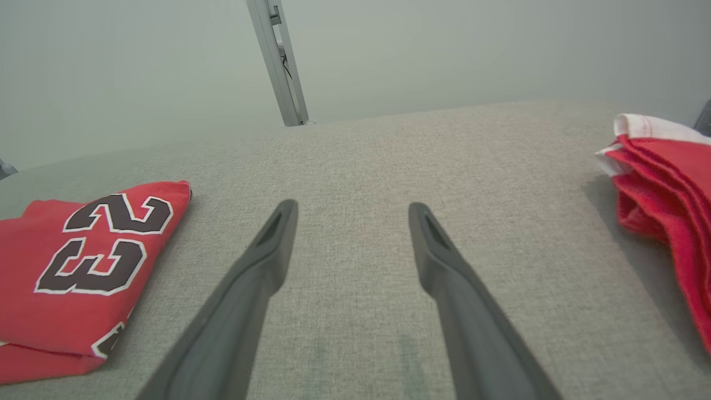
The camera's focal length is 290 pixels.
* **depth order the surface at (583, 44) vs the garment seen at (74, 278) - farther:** the surface at (583, 44)
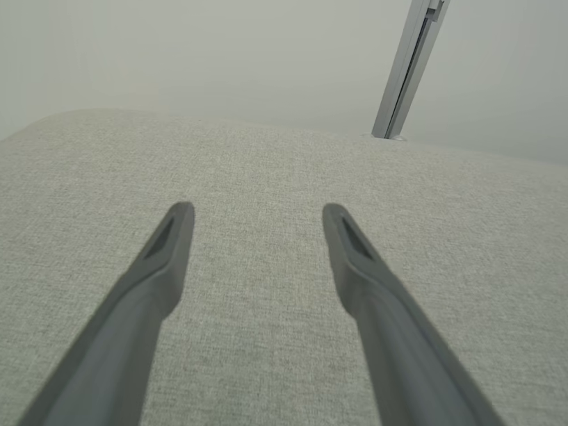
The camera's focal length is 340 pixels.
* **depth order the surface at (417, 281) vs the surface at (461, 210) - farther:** the surface at (461, 210)
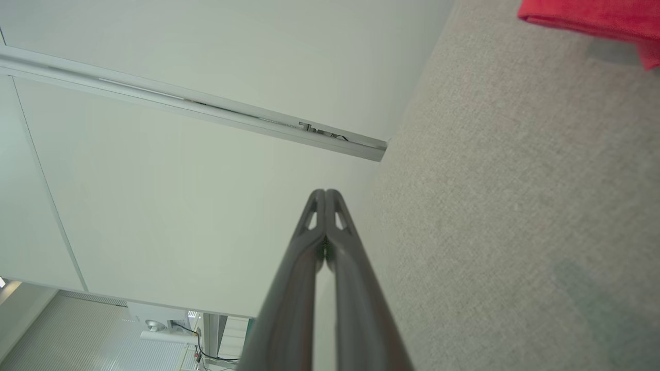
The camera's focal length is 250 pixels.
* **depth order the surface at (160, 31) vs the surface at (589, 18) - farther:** the surface at (160, 31)
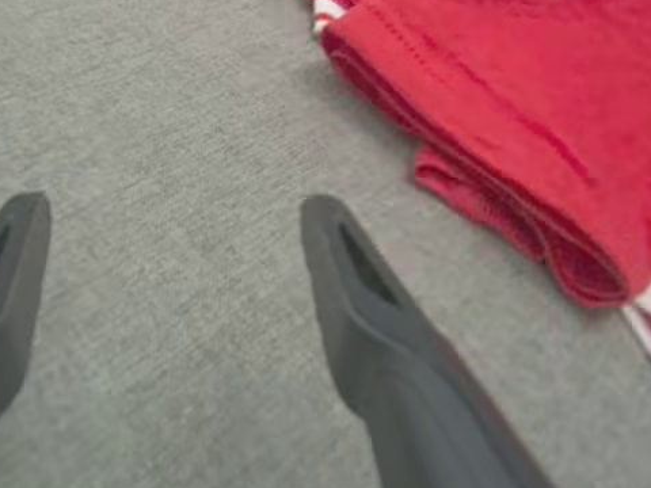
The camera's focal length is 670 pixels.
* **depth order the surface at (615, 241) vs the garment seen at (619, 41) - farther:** the garment seen at (619, 41)
